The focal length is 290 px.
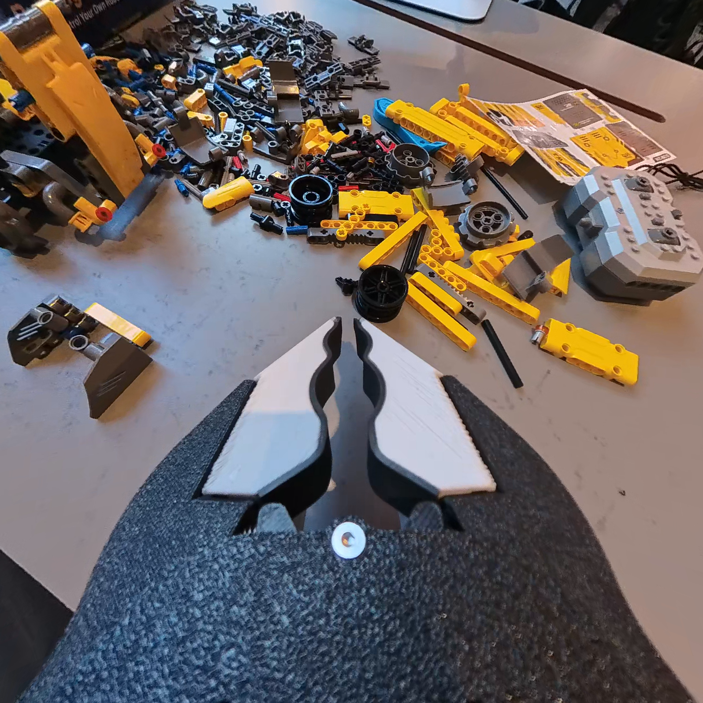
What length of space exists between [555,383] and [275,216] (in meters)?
0.221

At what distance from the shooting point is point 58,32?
0.451ft

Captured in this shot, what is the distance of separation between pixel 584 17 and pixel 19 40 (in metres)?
2.266

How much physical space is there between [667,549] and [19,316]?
37.0 centimetres

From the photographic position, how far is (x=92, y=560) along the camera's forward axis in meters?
0.127

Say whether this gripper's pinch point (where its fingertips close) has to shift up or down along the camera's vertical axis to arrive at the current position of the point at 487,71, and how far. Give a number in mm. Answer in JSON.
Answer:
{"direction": "up", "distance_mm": 302}

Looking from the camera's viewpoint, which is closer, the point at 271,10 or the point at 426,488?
the point at 426,488

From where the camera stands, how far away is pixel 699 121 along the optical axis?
0.331m

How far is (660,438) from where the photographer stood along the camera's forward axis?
0.173 metres

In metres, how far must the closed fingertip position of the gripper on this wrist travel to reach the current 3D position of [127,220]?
0.180

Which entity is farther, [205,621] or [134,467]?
[134,467]

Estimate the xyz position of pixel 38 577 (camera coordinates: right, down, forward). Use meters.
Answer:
(-0.131, 0.095, 0.123)

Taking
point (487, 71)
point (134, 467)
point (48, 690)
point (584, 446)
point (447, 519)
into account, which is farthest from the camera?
point (487, 71)

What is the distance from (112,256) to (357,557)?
0.231 m

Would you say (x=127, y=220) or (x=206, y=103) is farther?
(x=206, y=103)

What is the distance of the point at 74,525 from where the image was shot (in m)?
0.132

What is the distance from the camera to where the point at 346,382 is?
171mm

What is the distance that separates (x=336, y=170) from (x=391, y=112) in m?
0.081

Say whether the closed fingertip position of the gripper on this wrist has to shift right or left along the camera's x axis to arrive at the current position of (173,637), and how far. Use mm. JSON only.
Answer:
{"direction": "left", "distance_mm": 24}

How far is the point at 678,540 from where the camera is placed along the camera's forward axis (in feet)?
0.496

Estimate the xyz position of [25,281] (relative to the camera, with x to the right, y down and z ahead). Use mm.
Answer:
(-197, -42, 178)

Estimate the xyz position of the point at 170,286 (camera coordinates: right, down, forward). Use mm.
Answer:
(-114, -41, 186)

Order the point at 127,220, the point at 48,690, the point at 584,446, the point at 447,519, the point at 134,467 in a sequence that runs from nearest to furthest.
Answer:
1. the point at 48,690
2. the point at 447,519
3. the point at 134,467
4. the point at 584,446
5. the point at 127,220

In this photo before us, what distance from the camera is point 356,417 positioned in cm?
16.3

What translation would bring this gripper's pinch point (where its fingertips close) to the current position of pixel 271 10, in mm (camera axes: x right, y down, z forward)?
(-93, -384, 191)

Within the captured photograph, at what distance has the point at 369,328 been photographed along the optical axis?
124mm
